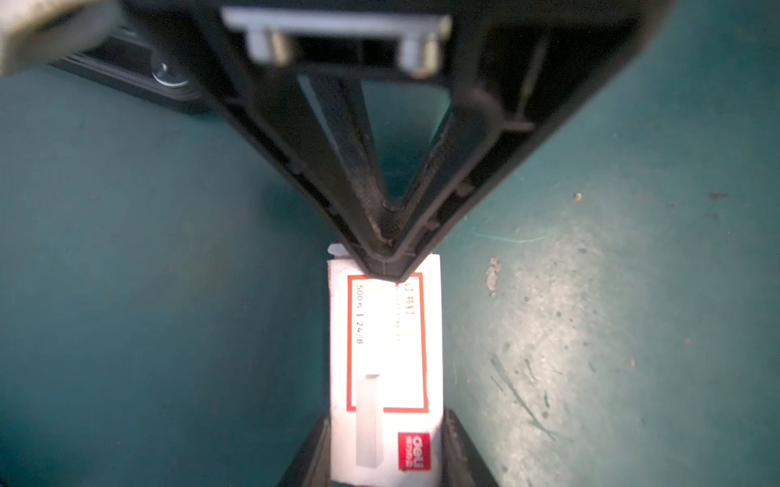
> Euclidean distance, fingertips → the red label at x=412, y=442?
14 mm
